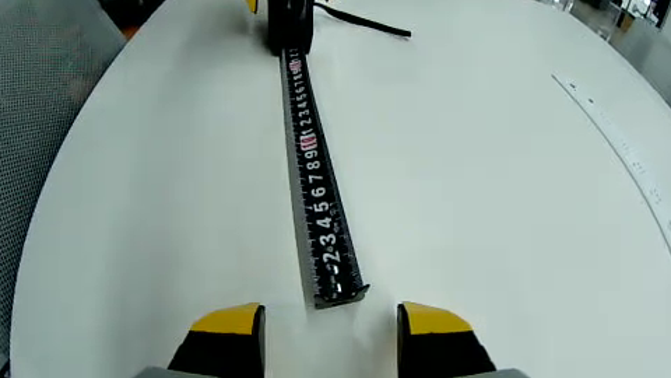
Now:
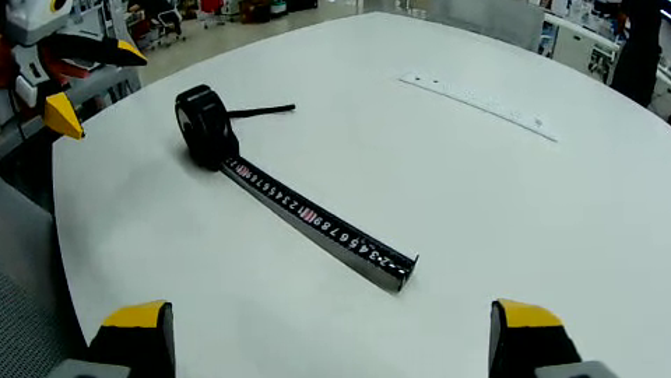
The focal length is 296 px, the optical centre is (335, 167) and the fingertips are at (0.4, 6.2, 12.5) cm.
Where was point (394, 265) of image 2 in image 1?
[337, 270]
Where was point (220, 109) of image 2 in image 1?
out of view
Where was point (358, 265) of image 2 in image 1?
[300, 239]
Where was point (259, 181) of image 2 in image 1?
[299, 81]
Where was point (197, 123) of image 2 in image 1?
out of view
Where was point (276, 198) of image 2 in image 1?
[297, 105]
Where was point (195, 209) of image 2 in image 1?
[222, 81]
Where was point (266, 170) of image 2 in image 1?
[323, 77]
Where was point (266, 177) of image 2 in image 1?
[307, 80]
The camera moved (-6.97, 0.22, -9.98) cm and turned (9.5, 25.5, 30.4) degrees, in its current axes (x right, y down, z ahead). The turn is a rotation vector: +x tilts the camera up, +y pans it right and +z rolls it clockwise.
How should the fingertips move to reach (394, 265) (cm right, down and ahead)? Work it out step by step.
In image 1: (337, 270)
Lens distortion: small
Corrected for the turn = (337, 270) rotated by (-9.5, -25.5, -30.4) degrees = (275, 355)
Parallax in x = 275 - 394 = -119 px
Pixels from centre = 275 - 335 = -60 px
Depth = (focal length × move right - pixels from centre × move ahead) / parallax = (296 × (-6.97) - (-60) × (-9.98)) / (-119) = (-2063.12 - 598.8) / (-119) = -2661.92 / (-119) = 22.4 cm
Right of the camera ≈ 4.7 cm
Down from the camera ≈ 7.8 cm
Offset = (right, down, depth) - fingertips = (4.7, 7.8, 22.4) - (0.4, 6.2, 12.5) = (4.3, 1.6, 9.9) cm
Between the fingers? no
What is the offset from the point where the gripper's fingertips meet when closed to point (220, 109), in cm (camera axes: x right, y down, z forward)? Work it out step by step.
In image 1: out of view, so can't triangulate
Depth ≈ 31.3 cm
Right of the camera ≈ -13.0 cm
Down from the camera ≈ -6.6 cm
Offset = (right, down, depth) - fingertips = (-13.0, -6.6, 31.3) - (0.4, 6.2, 12.5) = (-13.4, -12.8, 18.8) cm
Between the fingers? no
